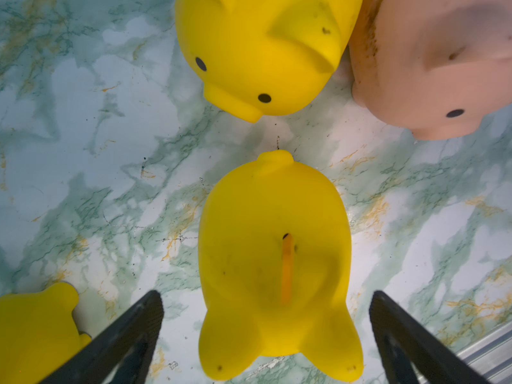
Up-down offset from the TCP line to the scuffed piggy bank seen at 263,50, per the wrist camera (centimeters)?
up 9.4 cm

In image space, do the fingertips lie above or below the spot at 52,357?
above

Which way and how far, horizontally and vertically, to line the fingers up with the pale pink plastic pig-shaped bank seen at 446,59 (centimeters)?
right 8.4 cm / up 9.0 cm

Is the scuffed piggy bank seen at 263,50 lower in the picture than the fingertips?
no

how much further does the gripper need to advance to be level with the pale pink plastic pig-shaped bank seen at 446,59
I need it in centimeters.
4.8 cm

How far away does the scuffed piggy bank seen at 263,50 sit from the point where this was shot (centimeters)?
9.6 cm

